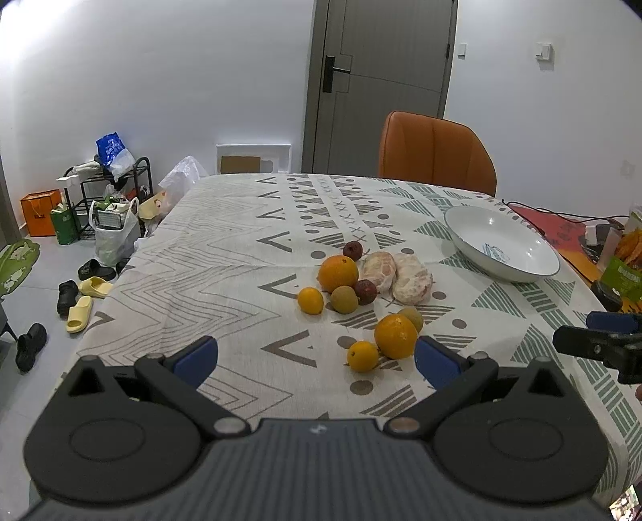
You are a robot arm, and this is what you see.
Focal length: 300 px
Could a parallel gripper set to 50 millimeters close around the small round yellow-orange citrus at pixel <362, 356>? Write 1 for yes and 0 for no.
1
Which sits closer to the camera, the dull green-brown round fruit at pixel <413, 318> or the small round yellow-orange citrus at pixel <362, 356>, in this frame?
small round yellow-orange citrus
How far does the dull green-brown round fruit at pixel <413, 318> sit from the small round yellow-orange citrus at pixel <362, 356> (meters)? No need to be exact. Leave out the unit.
0.07
